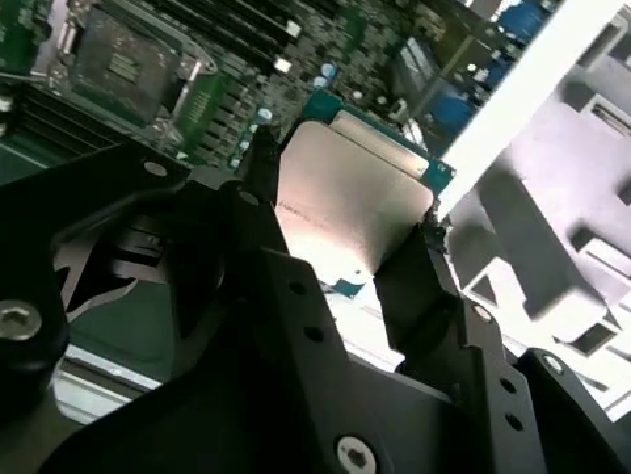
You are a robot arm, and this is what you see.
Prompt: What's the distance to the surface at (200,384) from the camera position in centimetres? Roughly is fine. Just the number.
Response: 7

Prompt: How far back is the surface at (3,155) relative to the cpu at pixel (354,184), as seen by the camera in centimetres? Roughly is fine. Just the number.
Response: 20

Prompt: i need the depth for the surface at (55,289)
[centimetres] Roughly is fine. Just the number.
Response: 7

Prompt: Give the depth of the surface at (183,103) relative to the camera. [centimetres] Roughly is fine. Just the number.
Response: 34

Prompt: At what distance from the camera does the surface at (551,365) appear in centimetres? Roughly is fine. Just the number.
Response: 11

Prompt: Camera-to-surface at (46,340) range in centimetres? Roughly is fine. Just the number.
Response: 6

